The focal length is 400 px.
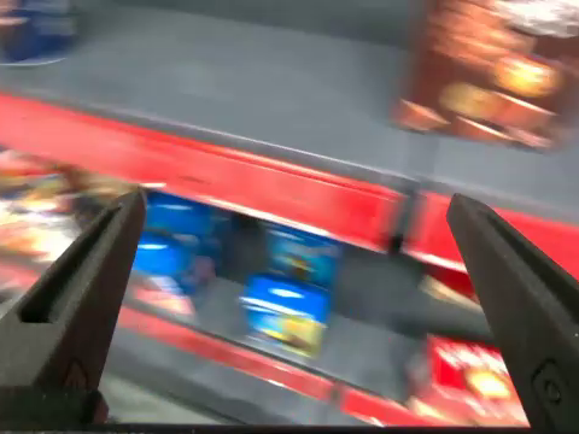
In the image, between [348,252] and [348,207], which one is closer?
[348,207]

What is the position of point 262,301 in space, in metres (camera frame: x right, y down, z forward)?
(-0.034, 0.105, 0.486)

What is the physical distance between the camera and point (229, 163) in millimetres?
253

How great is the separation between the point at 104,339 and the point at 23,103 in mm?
268

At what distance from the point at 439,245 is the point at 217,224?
0.396 m

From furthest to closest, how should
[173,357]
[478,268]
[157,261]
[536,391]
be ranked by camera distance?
1. [173,357]
2. [157,261]
3. [478,268]
4. [536,391]

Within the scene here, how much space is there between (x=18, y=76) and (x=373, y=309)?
0.524 meters

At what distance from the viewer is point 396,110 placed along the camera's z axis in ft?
0.803

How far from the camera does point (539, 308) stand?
0.085 metres

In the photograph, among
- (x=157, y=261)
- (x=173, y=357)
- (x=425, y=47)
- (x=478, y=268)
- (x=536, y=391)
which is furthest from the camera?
(x=173, y=357)

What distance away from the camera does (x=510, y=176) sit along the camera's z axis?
8.93 inches

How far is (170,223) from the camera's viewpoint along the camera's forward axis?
0.535 metres

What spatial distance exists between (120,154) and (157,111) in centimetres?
4.1

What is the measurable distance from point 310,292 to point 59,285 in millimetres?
419

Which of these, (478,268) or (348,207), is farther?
(348,207)

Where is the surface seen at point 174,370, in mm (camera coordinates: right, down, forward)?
(-186, 248, 626)

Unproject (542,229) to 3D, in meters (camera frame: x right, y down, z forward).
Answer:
(0.131, 0.007, 0.211)

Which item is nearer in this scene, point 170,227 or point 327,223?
point 327,223

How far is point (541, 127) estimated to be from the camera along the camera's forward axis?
0.226 m

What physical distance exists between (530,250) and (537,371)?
1.13 inches

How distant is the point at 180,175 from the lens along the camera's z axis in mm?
269

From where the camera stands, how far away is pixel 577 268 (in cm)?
21.6

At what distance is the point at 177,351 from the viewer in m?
0.632
